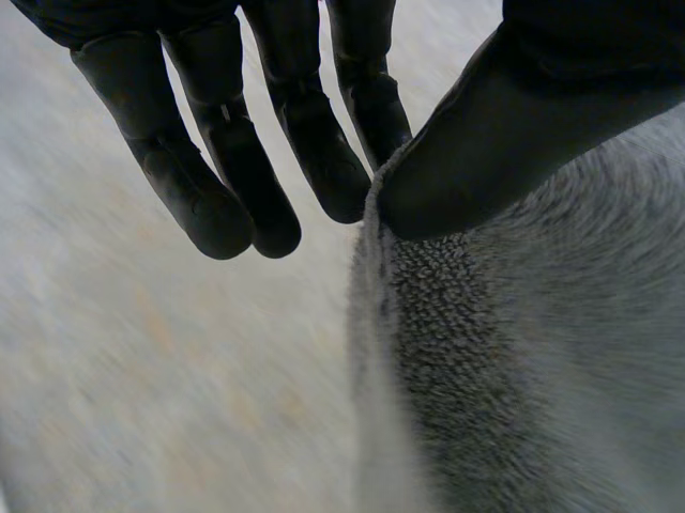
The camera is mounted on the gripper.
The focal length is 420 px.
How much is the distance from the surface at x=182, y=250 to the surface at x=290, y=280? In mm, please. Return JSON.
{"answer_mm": 162}

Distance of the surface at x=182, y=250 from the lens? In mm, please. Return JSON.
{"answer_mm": 594}

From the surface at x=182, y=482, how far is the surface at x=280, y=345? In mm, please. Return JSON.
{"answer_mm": 192}

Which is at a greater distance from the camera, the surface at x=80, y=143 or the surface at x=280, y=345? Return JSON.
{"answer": "surface at x=80, y=143"}

